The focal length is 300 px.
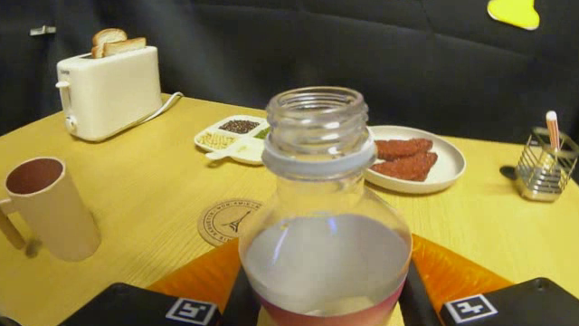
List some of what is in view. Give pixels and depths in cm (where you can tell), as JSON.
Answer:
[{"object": "divided snack tray", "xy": [232, 136], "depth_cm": 50.0}, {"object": "wooden table", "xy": [145, 181], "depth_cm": 38.1}, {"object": "beige cup", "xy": [49, 208]}, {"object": "uncapped clear bottle", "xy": [325, 225]}, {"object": "wire holder", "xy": [546, 165]}, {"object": "round coaster", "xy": [226, 219], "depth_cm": 30.9}]

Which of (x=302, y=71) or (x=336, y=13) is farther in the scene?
(x=302, y=71)

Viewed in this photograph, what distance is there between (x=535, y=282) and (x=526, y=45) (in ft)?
2.39

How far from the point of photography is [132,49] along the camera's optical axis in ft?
1.63

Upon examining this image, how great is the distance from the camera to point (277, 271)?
97mm

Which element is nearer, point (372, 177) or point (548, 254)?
point (548, 254)

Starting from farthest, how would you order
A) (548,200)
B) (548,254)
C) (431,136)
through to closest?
(431,136) > (548,200) > (548,254)

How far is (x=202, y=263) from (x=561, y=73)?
862 mm

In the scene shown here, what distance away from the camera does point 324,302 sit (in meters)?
0.09

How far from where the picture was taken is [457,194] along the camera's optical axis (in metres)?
0.37

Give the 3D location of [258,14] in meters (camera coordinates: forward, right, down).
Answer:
(0.627, -0.087, -0.400)

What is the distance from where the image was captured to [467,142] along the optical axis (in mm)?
520

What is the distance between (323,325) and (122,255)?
232mm

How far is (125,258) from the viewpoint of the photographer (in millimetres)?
245

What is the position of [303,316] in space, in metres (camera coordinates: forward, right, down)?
(0.099, 0.003, 0.068)

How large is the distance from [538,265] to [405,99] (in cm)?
52.7

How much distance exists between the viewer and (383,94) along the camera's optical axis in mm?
652

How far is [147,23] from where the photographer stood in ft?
2.35
